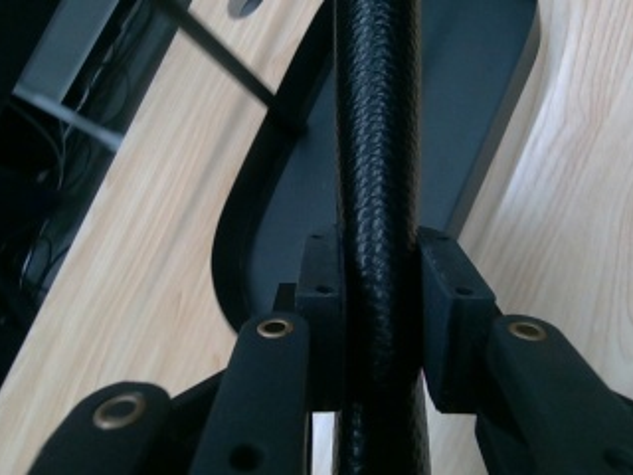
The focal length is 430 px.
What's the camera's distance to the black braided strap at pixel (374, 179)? 9.5 cm
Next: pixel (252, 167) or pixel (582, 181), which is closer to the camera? Pixel (582, 181)
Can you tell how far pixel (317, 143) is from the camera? 31.7 cm
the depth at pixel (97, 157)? 162.0 cm
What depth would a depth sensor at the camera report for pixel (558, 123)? 23.3 cm
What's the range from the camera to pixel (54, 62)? 137.6 cm
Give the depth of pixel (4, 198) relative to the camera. 140.6 cm
